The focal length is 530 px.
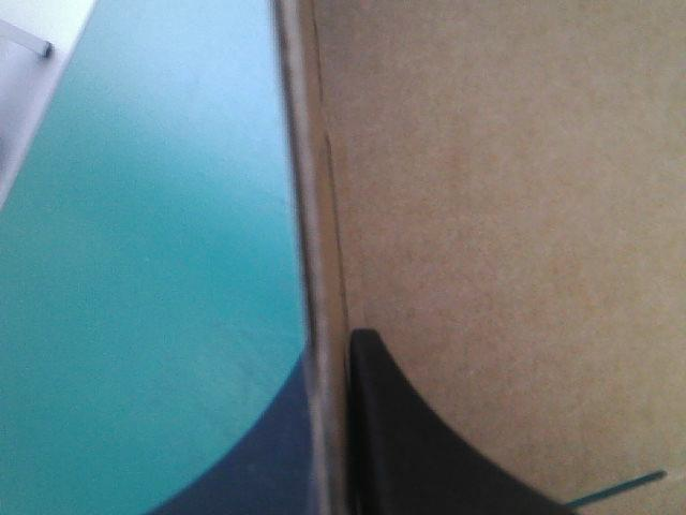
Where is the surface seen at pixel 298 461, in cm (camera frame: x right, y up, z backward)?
(-0.5, -3.0, -7.0)

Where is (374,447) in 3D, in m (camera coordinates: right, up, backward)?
(0.005, -0.030, -0.074)

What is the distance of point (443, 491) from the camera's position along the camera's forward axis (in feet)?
0.201

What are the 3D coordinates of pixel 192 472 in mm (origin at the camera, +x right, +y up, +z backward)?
(-98, -162, -358)

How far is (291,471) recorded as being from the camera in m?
0.067

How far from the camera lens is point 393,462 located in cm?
6.9

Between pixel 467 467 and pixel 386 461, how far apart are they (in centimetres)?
1.0

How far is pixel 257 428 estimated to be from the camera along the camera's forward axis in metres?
0.078

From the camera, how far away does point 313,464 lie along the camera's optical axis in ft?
0.227

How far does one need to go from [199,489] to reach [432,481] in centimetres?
2.8

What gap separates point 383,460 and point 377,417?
1.1 cm

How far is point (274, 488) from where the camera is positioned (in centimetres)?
6.3

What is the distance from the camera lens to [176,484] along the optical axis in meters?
0.362

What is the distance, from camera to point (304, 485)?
0.209 feet

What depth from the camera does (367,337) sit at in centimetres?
11.3
